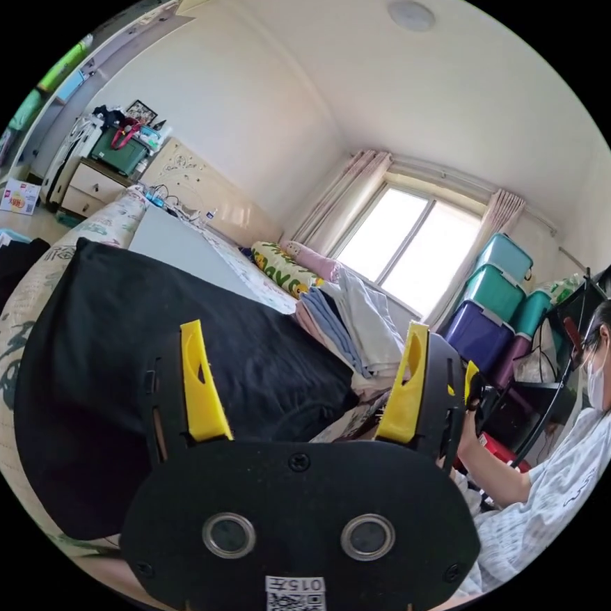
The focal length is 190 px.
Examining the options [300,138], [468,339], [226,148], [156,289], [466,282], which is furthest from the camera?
[300,138]

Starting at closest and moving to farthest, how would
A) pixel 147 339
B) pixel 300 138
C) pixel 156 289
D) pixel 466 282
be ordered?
1. pixel 147 339
2. pixel 156 289
3. pixel 466 282
4. pixel 300 138

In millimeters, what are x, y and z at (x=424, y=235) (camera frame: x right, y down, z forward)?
(1434, -842, 2004)

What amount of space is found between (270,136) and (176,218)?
166.3cm

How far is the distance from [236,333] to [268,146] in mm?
2650

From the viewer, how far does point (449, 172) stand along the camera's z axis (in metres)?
1.703

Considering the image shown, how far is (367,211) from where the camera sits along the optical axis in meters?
2.486

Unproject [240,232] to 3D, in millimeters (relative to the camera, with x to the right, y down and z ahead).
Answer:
(-832, -943, 2321)

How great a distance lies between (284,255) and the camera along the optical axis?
1.924m

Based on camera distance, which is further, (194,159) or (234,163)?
(234,163)

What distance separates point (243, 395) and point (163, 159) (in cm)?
228.7

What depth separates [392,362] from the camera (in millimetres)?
530

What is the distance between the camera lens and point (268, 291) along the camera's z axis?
3.243 feet

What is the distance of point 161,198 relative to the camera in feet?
3.894

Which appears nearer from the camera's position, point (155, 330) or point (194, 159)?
point (155, 330)

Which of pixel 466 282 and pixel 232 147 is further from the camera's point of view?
pixel 232 147

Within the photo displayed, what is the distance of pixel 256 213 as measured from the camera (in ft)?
7.808

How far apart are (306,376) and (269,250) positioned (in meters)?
1.793

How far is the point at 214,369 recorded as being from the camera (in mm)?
184

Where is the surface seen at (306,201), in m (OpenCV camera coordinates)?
(0.019, -1.580, 2.725)

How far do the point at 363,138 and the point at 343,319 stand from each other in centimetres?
307.8

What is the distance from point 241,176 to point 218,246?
4.115ft

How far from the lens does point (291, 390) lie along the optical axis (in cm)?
24.7
